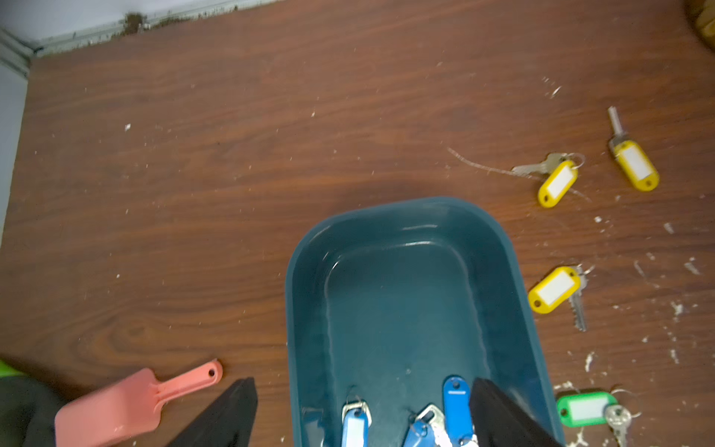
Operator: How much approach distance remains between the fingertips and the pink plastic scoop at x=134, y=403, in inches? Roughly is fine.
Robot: 3
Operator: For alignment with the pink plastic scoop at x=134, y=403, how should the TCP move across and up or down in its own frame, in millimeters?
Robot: 203 to the left / 140 down
